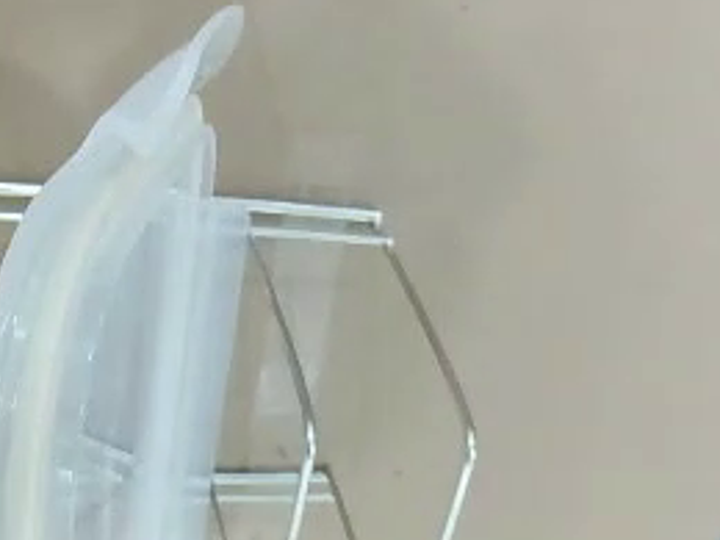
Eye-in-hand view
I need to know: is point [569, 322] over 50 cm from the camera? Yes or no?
no
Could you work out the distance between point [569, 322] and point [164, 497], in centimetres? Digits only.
13.6
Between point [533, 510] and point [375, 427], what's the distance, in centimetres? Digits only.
7.0
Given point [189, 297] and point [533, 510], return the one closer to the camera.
point [189, 297]
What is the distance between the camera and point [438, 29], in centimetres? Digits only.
26.6
